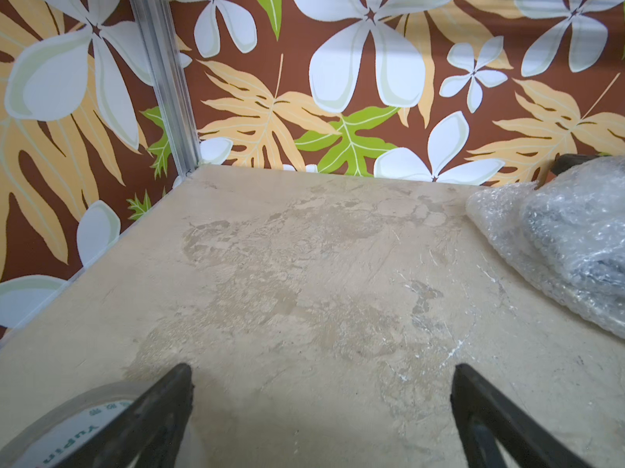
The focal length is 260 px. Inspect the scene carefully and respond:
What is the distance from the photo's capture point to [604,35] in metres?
0.35

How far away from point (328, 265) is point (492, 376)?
166 mm

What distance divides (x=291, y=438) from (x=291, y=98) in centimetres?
43.7

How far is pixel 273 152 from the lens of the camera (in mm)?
500

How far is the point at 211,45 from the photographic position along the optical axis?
1.368 feet

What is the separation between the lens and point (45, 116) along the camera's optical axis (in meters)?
0.27

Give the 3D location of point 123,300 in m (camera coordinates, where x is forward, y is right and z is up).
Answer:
(0.254, -0.176, -0.059)

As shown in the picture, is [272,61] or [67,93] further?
[272,61]

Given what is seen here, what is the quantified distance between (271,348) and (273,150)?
370 mm

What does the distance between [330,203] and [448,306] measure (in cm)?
20.6

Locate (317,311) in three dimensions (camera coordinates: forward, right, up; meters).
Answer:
(0.243, 0.005, -0.067)

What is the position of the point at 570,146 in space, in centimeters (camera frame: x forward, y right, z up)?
(42.5, 43.7, 13.9)

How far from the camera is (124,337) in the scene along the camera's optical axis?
0.737 ft

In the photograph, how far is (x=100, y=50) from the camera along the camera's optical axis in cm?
32.5

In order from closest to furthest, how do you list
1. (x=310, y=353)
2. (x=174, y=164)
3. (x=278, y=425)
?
1. (x=278, y=425)
2. (x=310, y=353)
3. (x=174, y=164)

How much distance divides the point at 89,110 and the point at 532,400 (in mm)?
508

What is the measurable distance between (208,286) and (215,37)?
14.48 inches

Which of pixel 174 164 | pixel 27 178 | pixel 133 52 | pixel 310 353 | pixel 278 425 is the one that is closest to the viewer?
pixel 278 425

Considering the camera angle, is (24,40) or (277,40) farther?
(277,40)

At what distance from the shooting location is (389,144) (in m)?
0.46

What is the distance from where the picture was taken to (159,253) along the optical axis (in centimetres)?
30.5

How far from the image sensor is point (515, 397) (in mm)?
186

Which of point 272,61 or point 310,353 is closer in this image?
point 310,353
